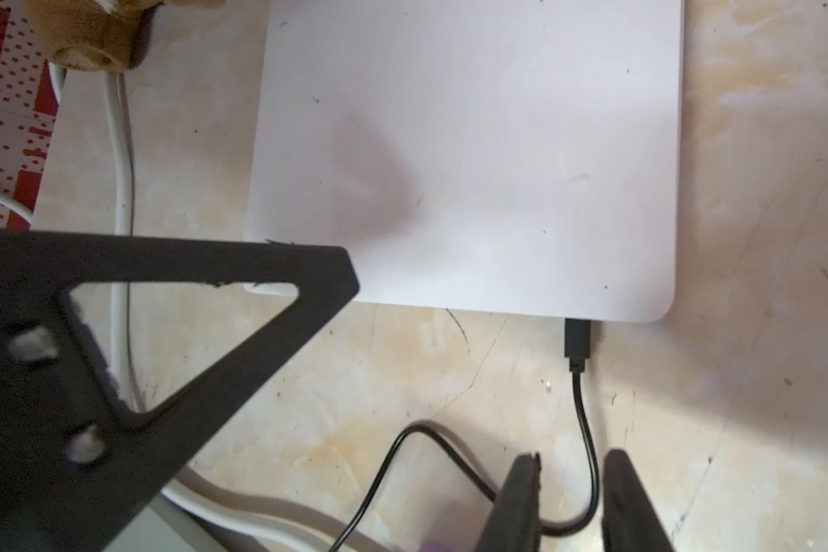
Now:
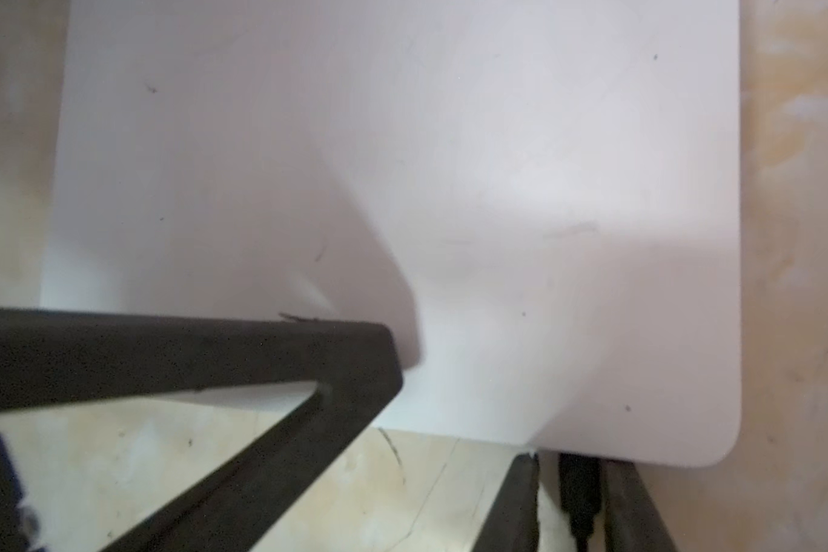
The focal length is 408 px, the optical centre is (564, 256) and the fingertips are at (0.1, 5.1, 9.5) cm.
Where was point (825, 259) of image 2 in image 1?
[741, 198]
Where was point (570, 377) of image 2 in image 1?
[569, 270]
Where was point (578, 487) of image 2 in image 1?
[575, 340]
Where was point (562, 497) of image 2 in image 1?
[565, 349]
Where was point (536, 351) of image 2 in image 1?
[548, 255]
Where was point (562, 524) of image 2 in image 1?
[565, 367]
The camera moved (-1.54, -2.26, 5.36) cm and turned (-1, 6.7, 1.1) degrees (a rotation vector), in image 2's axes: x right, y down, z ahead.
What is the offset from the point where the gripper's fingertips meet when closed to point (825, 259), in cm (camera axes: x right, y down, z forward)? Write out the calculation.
Match in image 1: (741, 198)
Lens distortion: small
With the camera's turn undone = (741, 198) rotated by (1, -6.7, -1.1) degrees = (686, 190)
Parallax in x = 686 - 825 = -139 px
Pixels from centre = 686 - 564 = 122 px
Depth = (focal length * move right - pixels from centre * move ahead) / parallax = (408 * (-1.54) - 122 * 5.36) / (-139) = (-628.32 - 653.92) / (-139) = -1282.24 / (-139) = 9.2 cm
Right of the camera = (x - centre x) * depth / focal length = (825 - 564) * 9.2 / 408 = 5.9 cm
Down from the camera = (y - centre y) * depth / focal length = (259 - 256) * 9.2 / 408 = 0.1 cm
Offset = (right, down, depth) - fingertips = (5.9, 0.1, 9.2) - (0.1, 5.1, 9.5) = (5.8, -5.0, -0.3) cm
Would the fingertips close on that exact spot? no
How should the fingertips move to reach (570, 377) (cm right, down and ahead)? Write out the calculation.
Match in image 1: (569, 270)
Lens distortion: small
With the camera's turn undone = (569, 270) rotated by (1, -6.7, -1.1) degrees = (521, 263)
Parallax in y = 263 - 377 = -114 px
Pixels from centre = 263 - 256 = 7 px
Depth = (focal length * move down - pixels from centre * move ahead) / parallax = (408 * (-2.26) - 7 * 5.36) / (-114) = (-922.08 - 37.52) / (-114) = -959.6 / (-114) = 8.4 cm
Right of the camera: about 0.1 cm
Down from the camera: about 2.3 cm
Offset = (right, down, depth) - fingertips = (0.1, 2.3, 8.4) - (0.1, 5.1, 9.5) = (0.0, -2.8, -1.1) cm
Would the fingertips close on that exact spot? no
